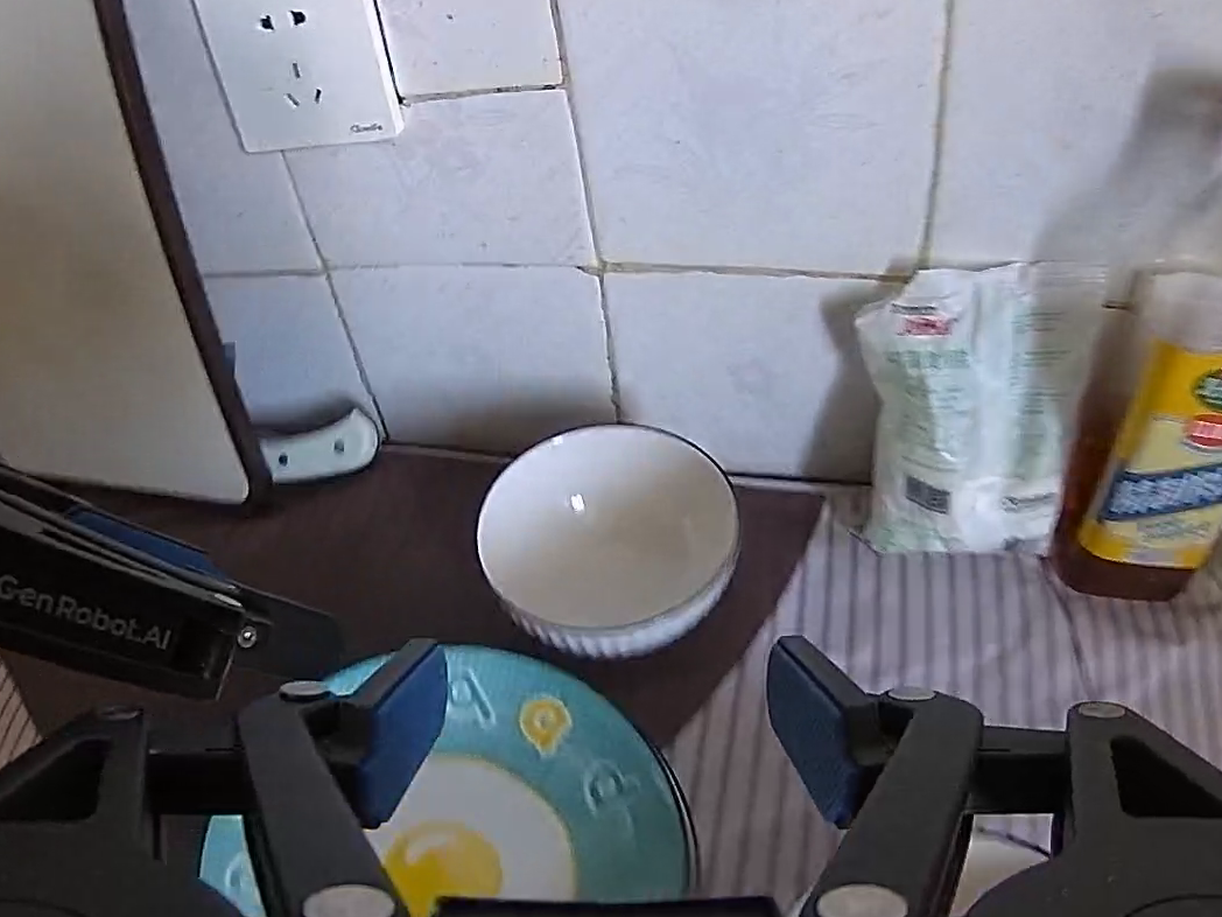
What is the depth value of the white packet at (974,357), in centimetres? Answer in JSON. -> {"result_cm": 35.6}
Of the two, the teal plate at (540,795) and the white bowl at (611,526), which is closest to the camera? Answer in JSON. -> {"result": "teal plate"}
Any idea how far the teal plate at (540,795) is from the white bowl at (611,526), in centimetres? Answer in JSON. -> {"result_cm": 13.4}
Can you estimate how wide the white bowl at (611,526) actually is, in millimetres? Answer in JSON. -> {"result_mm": 113}
